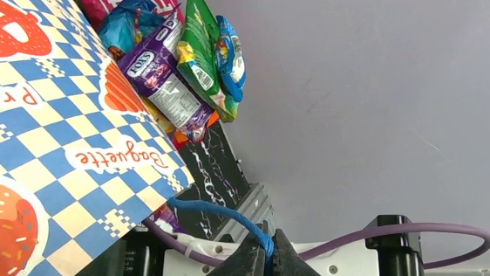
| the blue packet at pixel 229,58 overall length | 125 mm |
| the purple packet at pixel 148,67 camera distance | 434 mm |
